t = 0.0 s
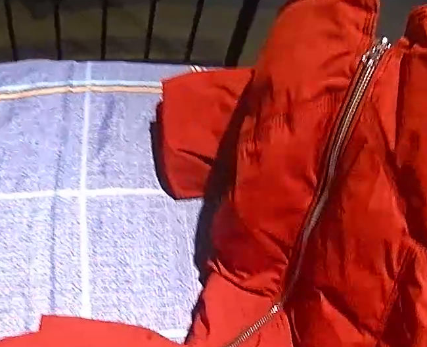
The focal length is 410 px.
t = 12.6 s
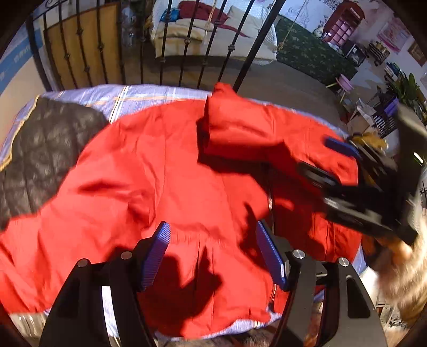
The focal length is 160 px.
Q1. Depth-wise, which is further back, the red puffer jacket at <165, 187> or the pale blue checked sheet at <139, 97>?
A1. the pale blue checked sheet

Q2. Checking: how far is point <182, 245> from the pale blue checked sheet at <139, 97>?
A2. ~406 mm

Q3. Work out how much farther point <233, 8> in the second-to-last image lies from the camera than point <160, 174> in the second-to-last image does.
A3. ~1104 mm

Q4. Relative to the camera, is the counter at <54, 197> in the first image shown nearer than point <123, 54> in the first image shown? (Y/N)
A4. Y

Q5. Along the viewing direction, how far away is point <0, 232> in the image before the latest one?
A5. ~368 mm

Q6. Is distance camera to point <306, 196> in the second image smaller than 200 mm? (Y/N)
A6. N

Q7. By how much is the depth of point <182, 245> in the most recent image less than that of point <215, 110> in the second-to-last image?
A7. 195 mm

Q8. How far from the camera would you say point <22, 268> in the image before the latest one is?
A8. ~352 mm

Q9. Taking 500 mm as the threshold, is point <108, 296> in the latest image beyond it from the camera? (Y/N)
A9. N

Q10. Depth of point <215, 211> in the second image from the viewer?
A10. ~274 mm

